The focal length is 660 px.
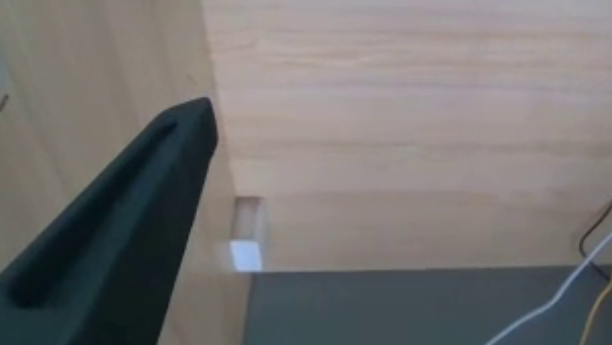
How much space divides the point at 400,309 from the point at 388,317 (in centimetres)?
2.3

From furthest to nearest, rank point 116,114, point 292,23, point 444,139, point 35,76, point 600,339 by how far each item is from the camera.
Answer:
1. point 600,339
2. point 444,139
3. point 292,23
4. point 116,114
5. point 35,76

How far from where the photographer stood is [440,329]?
1.02 m

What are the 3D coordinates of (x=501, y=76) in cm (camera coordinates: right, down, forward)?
(23.6, -11.3, 76.8)

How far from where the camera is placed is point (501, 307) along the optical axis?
40.68 inches

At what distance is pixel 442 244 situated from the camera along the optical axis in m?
1.03

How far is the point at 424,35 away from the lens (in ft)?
2.38

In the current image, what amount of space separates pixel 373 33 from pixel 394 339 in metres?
0.51

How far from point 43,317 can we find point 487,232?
3.213 feet

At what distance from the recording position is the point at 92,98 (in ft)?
1.45

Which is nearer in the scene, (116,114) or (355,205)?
(116,114)

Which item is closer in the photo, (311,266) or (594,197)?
(594,197)

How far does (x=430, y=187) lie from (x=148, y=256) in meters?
0.84

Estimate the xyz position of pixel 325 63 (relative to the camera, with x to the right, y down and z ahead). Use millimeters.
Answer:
(25, -121, 763)

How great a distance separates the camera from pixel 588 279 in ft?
3.43

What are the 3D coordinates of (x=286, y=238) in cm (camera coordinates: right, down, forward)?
(-2.3, 10.3, 102.5)

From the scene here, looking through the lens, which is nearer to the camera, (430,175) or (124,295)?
(124,295)

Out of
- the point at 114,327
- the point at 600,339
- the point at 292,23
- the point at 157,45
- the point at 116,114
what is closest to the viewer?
the point at 114,327

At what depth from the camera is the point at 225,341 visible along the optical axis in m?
0.93

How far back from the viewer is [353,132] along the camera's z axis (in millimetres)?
847

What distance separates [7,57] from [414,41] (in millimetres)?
478

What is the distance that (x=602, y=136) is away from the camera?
2.770 feet

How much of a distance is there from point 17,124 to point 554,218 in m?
0.82
